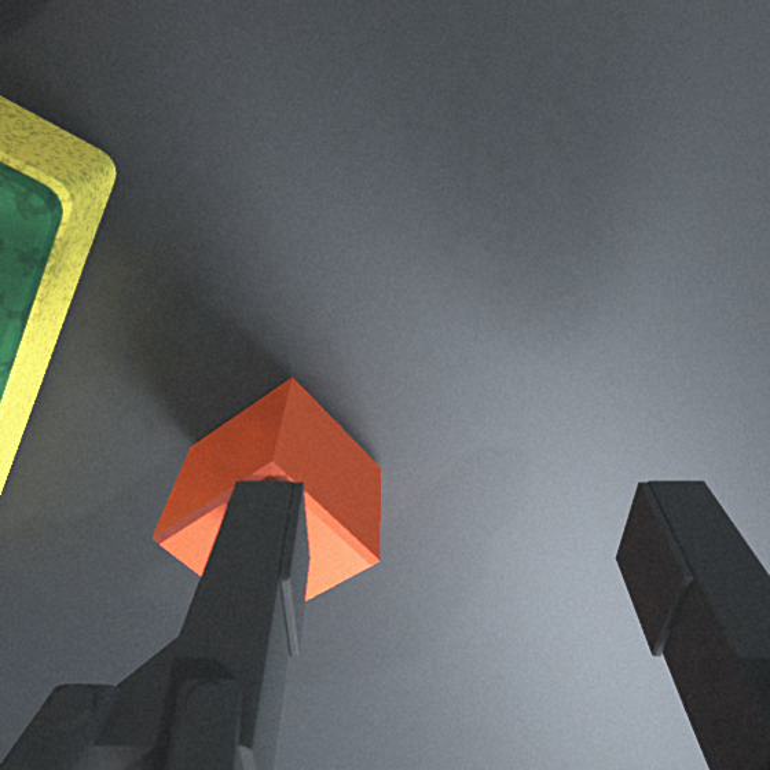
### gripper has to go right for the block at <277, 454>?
Nope.

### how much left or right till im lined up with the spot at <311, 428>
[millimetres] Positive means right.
-29

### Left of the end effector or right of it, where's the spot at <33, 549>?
left

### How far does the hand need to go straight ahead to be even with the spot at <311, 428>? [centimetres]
2.3

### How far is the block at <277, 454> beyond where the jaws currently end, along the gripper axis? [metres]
0.008

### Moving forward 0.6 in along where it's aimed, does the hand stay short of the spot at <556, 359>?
Yep.

